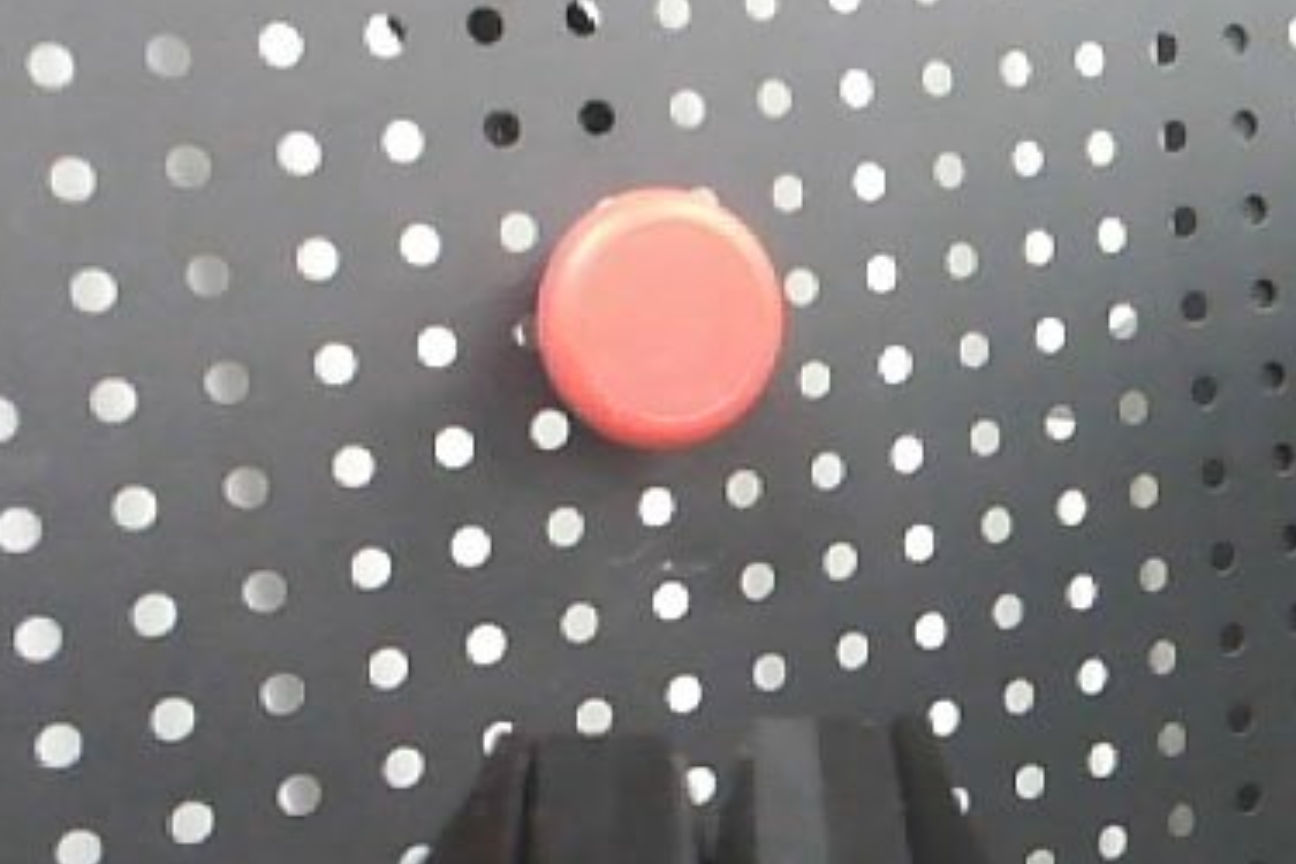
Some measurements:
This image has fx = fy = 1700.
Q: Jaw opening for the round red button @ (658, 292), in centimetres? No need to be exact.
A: About 4 centimetres
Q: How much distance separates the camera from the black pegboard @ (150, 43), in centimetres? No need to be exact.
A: About 24 centimetres
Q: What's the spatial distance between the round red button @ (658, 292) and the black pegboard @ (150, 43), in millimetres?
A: About 81 millimetres
